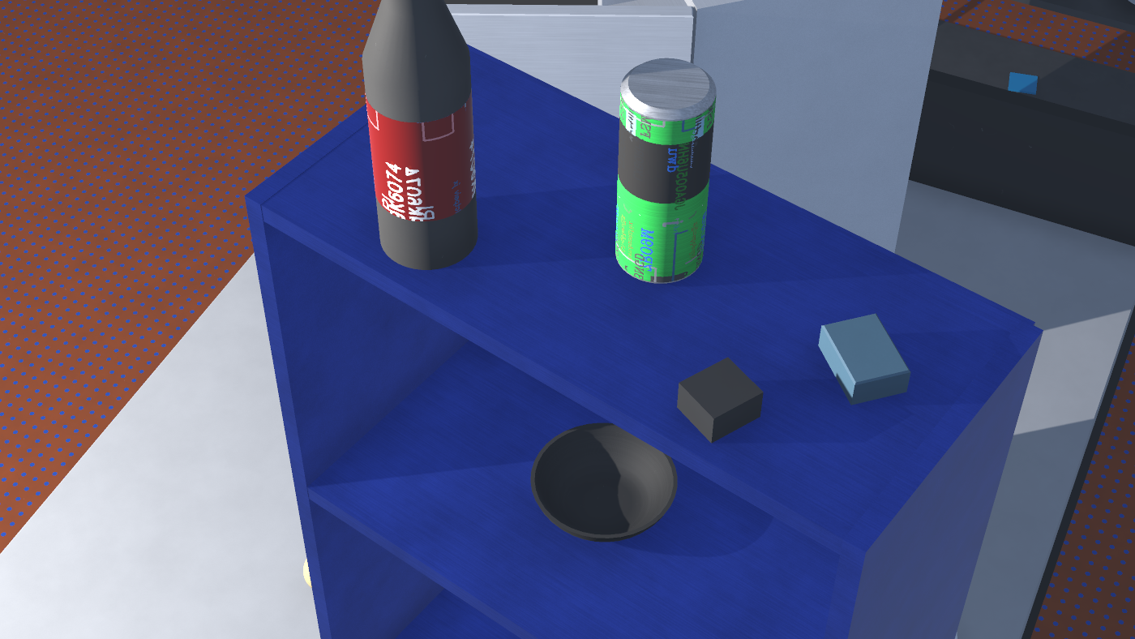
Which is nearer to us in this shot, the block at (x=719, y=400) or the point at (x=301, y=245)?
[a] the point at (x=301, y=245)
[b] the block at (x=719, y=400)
[b]
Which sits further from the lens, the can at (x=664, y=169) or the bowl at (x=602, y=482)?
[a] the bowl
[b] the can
[a]
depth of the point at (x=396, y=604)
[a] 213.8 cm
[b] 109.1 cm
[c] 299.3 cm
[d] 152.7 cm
[d]
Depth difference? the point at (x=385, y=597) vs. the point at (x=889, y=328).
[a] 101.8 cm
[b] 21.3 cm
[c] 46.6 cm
[c]
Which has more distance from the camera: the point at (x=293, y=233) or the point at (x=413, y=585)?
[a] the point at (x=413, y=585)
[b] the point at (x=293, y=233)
[a]
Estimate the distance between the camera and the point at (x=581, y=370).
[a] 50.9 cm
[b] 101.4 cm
[b]
